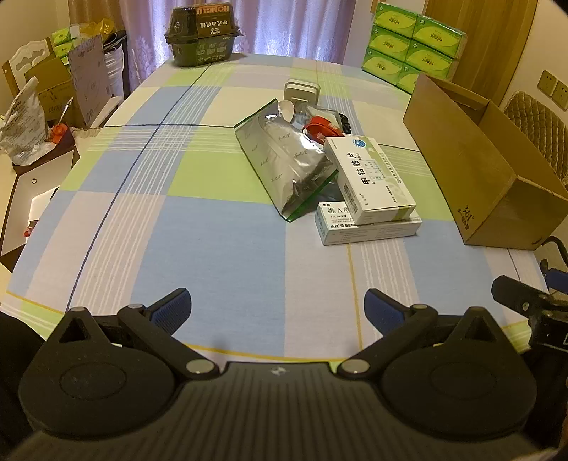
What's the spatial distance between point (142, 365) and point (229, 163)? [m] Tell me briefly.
Estimated: 0.328 m.
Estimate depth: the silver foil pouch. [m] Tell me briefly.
The silver foil pouch sits about 0.295 m away.
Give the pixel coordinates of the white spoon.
I can't answer that: there isn't a white spoon in the photo.
